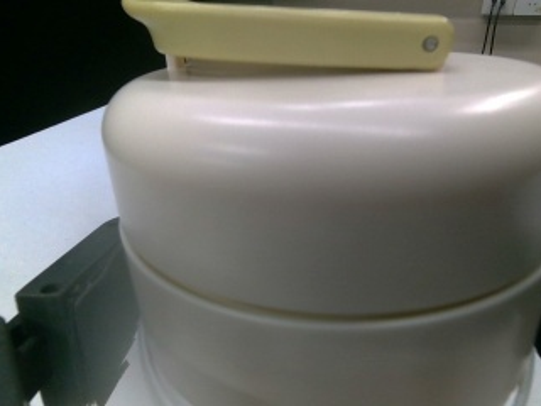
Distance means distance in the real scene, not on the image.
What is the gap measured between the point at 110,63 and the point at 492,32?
110.9 cm

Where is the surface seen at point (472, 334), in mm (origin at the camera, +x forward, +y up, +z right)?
(53, -20, 30)

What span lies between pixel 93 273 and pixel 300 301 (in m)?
0.040

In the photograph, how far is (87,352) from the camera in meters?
0.064

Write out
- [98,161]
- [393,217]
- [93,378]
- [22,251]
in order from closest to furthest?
[393,217]
[93,378]
[22,251]
[98,161]

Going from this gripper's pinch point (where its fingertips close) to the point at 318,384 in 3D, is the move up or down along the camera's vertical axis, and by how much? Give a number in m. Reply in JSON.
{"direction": "down", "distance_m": 0.019}

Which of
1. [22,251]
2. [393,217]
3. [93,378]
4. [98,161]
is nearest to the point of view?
[393,217]

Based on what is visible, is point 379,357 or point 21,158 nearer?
point 379,357

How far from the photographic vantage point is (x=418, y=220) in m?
0.043

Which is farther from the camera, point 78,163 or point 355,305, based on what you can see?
point 78,163

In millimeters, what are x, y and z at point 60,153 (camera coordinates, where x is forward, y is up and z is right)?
(330, 44, -185)

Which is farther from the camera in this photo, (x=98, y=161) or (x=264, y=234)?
(x=98, y=161)

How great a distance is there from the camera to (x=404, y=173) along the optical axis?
4.2cm

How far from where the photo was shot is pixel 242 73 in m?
0.056

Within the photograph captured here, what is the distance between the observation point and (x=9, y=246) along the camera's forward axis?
8.93 inches

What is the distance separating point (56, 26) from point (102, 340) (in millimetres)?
837

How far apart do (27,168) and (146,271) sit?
313mm

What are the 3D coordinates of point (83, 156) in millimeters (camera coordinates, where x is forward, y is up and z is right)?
(320, 40, -159)

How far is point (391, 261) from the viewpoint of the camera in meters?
0.045

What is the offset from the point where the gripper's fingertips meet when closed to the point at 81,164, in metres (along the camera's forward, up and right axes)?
(0.196, 0.040, -0.169)

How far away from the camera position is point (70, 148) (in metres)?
0.337

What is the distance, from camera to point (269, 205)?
0.144 feet

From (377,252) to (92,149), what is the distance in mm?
337

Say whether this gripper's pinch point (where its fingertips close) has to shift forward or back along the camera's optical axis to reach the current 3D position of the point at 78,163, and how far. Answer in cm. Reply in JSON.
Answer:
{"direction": "forward", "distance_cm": 19.9}

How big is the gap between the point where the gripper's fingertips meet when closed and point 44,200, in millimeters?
234

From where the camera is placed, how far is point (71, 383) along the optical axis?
0.063 meters

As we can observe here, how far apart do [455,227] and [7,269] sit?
239 millimetres
